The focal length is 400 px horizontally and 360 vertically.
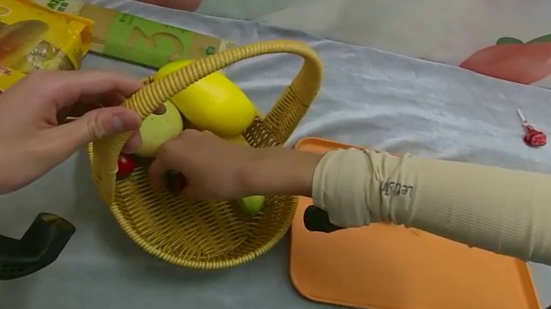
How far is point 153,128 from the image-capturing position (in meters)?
0.41

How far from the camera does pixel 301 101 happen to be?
0.38 m

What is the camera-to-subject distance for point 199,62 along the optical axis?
0.24m

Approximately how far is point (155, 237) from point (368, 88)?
0.41m

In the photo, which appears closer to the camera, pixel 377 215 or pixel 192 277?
pixel 377 215

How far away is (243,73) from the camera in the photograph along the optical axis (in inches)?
22.31

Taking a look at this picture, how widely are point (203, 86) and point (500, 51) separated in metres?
0.52

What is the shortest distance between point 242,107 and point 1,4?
12.00 inches

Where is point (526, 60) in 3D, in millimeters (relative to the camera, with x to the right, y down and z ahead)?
(409, -174, 722)

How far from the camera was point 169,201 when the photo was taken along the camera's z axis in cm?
44.8

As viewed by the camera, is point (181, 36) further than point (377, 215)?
Yes

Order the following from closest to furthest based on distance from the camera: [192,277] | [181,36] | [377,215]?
1. [377,215]
2. [192,277]
3. [181,36]

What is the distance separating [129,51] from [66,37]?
0.10 m

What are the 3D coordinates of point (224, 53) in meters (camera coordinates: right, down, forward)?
(-0.031, -0.070, 0.245)

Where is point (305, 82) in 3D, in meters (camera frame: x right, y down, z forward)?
(0.027, -0.071, 0.359)

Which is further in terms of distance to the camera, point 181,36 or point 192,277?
point 181,36

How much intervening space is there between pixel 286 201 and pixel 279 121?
9.6 centimetres

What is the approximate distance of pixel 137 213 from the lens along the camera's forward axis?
0.43 meters

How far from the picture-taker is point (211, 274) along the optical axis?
0.43 metres

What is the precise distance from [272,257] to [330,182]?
0.19m

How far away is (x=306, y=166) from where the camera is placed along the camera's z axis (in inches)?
12.39

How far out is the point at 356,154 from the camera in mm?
316

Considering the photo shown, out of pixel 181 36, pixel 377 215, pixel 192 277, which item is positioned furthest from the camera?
pixel 181 36
